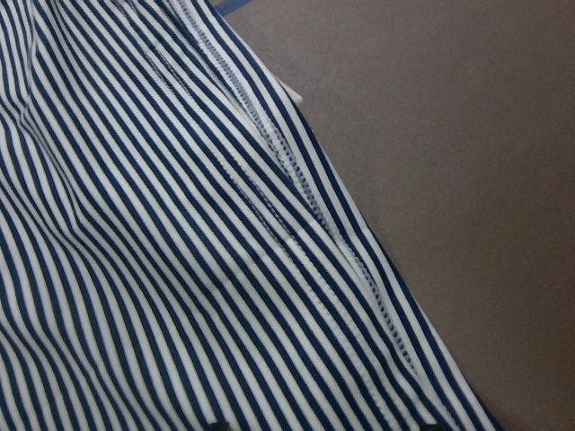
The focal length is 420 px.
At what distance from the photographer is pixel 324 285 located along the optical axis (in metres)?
0.17

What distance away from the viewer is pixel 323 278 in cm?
17.5

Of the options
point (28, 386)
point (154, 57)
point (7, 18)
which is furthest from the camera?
point (7, 18)

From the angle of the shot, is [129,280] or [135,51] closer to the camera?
[129,280]

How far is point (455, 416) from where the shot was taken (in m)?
0.16

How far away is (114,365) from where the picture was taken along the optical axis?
0.559ft

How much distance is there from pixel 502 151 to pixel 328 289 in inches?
4.03

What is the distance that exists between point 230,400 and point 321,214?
0.279ft

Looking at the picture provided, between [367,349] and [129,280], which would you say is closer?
[367,349]

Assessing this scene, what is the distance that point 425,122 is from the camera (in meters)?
0.20

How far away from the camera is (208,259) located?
0.583 ft

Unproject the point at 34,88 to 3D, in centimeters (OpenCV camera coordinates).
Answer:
(-13.3, -6.6, 21.7)

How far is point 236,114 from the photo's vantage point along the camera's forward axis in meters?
0.20

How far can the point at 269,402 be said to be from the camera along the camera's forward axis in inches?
6.35

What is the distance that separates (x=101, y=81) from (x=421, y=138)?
0.548ft

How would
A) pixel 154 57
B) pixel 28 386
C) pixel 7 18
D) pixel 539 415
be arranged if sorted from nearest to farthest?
pixel 539 415 < pixel 28 386 < pixel 154 57 < pixel 7 18

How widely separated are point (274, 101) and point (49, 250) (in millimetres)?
129

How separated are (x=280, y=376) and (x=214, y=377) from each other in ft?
0.09

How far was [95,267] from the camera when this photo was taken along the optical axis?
0.19 metres

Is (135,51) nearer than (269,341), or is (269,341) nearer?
(269,341)

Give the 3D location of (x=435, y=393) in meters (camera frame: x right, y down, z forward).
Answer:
(0.056, 0.069, 0.159)

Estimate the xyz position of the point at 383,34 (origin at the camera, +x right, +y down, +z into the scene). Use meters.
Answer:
(0.050, -0.095, 0.219)

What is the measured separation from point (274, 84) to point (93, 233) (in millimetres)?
111
